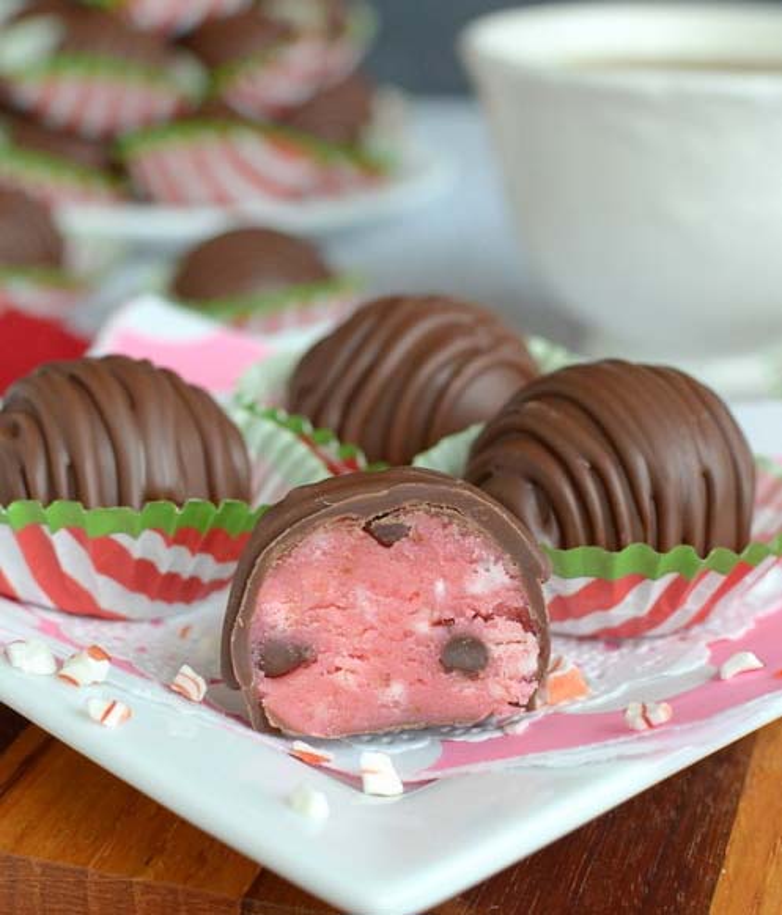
* **max dimension of the striped cupcake liner seen at (x=241, y=165):** 4.8 cm
* **max dimension of the green striped liner seen at (x=247, y=131):** 4.9 cm
* **the chocolate truffle seen at (x=387, y=609) est. width:** 3.6 cm
* **farther target (the chocolate truffle seen at (x=387, y=609), the green striped liner seen at (x=247, y=131)):** the green striped liner
